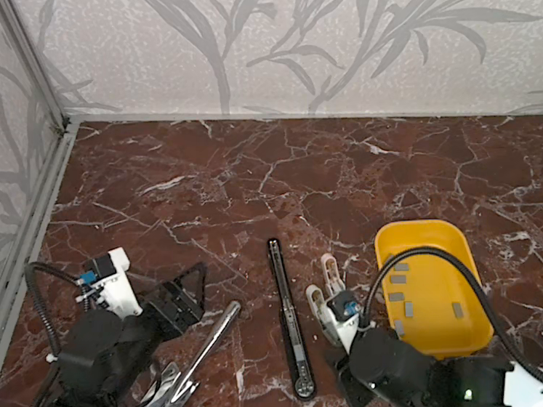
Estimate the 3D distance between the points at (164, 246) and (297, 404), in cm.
38.4
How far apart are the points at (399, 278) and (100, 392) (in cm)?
56.7
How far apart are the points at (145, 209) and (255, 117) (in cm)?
34.5
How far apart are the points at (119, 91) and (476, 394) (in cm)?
97.0
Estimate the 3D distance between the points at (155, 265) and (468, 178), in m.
0.662
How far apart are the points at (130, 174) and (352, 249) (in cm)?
49.6
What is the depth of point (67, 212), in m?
1.074
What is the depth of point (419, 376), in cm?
57.4
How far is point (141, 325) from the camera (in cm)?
67.7
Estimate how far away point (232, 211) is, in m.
1.079
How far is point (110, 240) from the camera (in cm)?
103.9
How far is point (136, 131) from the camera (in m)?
1.223
